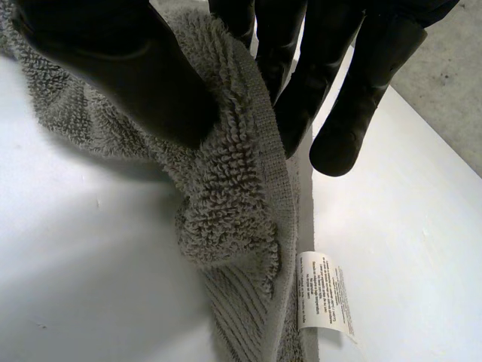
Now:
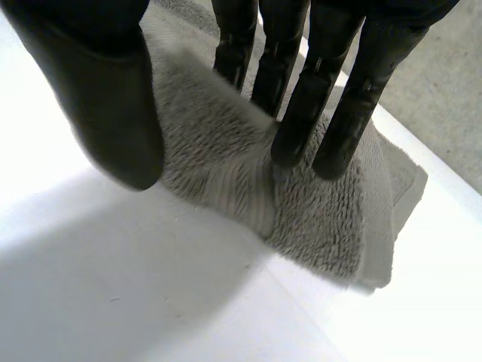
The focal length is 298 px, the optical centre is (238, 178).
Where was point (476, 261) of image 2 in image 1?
out of view
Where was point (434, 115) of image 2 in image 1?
[480, 134]
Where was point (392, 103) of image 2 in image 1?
[436, 119]
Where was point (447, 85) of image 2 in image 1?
out of view
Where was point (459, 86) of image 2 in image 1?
out of view
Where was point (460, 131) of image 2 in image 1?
out of view
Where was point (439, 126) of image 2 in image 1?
out of view
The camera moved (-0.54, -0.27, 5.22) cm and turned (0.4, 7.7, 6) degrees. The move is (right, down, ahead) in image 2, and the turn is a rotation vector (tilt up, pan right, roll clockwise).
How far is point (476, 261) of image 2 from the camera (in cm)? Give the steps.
In image 1: out of view, so can't triangulate
Estimated depth: about 30.4 cm
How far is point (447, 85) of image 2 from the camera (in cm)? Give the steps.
In image 1: out of view, so can't triangulate
Estimated depth: about 52.4 cm
